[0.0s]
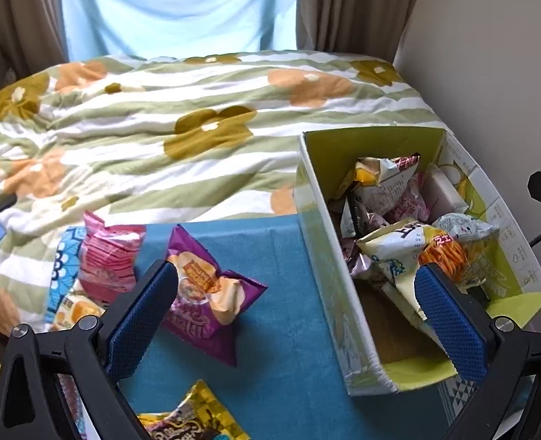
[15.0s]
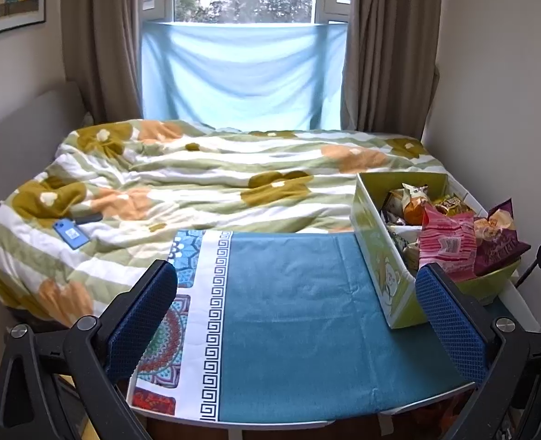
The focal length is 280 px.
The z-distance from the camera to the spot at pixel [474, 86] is 92.7 cm.
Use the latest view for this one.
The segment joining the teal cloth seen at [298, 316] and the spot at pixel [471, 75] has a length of 127.6 cm.
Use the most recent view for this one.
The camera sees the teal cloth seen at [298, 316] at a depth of 44.4 cm.
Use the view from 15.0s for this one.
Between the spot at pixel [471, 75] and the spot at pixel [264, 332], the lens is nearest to the spot at pixel [264, 332].
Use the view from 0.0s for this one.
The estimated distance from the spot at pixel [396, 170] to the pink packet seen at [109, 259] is 35.3 cm.
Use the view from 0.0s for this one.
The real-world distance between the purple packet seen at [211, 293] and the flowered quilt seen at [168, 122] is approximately 64.6 cm.
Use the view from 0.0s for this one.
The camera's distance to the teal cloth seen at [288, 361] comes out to 29.4 cm.
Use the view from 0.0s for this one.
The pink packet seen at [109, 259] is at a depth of 29.2 cm.
